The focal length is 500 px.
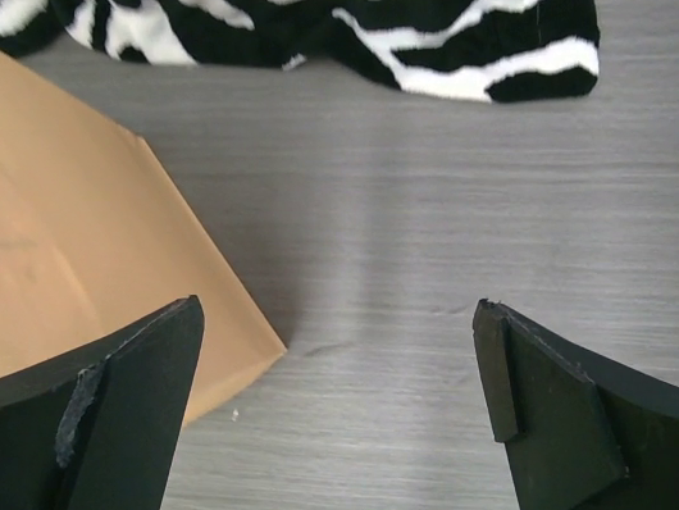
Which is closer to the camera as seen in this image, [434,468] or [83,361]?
[83,361]

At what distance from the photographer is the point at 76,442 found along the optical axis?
0.273 ft

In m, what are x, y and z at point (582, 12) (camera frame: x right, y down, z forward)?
(0.179, -0.179, 0.363)

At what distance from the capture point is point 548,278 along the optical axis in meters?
0.361

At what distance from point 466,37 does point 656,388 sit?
341mm

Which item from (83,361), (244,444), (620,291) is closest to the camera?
(83,361)

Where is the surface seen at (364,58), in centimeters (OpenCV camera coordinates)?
(1.9, -15.0, 38.0)

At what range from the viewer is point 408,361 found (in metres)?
0.369

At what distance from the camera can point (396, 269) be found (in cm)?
37.6

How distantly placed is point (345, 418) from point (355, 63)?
0.877ft

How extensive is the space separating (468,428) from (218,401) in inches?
7.04

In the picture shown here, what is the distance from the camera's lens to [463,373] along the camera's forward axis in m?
0.363

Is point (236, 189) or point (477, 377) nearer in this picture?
point (477, 377)

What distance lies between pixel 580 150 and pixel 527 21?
104mm

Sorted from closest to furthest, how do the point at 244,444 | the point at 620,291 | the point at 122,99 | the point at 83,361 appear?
the point at 83,361
the point at 620,291
the point at 244,444
the point at 122,99

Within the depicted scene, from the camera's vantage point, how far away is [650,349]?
347 mm

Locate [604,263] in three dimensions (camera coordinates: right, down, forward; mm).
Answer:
(191, 6, 356)

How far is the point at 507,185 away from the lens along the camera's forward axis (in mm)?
370

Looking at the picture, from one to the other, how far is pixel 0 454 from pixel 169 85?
0.398m

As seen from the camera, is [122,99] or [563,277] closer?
[563,277]

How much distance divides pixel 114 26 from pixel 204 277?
0.222 meters

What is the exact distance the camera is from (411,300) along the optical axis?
37.3cm

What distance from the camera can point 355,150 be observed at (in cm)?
38.8
